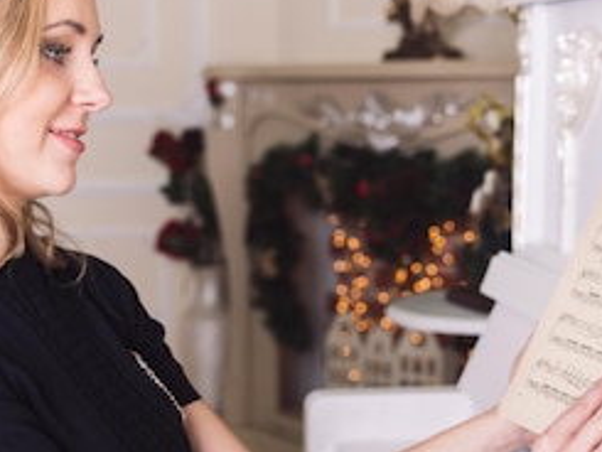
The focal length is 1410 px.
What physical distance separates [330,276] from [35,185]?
103 inches

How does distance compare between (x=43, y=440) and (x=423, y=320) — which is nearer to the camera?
(x=43, y=440)

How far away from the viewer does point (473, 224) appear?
3.03 m

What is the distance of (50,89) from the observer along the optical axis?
1313mm

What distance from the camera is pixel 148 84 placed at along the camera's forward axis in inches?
173

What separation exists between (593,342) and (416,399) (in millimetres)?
674

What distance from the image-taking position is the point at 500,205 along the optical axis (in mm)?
2858

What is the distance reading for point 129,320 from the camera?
1.59 meters

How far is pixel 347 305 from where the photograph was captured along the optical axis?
3715 mm

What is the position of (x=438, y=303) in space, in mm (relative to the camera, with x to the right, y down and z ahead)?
(296, 166, 3021)

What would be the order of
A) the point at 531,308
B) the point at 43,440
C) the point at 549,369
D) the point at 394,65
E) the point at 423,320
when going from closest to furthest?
the point at 43,440, the point at 549,369, the point at 531,308, the point at 423,320, the point at 394,65

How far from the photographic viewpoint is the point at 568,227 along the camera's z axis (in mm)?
1819

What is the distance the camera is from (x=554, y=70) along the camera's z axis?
1.86 metres

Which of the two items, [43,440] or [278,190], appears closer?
[43,440]

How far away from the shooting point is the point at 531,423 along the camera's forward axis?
1.38 m

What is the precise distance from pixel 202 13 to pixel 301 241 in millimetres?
908

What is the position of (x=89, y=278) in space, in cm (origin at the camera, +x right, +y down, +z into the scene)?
(-23, 6, 155)

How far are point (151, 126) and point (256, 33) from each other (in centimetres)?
44

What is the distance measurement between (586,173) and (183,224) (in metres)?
2.46

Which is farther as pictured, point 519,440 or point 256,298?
point 256,298

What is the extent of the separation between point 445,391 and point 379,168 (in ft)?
5.29

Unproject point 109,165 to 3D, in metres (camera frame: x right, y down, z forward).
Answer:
(-0.59, -0.18, 4.39)

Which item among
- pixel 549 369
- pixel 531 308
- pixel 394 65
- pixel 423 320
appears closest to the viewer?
pixel 549 369
